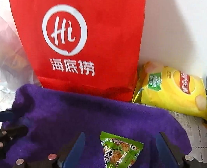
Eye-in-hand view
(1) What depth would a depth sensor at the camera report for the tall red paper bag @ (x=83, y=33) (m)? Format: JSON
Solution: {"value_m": 0.152}
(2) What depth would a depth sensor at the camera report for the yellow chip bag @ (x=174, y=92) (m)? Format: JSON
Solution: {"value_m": 0.205}
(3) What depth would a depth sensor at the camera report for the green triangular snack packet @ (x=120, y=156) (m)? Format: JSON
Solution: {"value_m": 0.125}
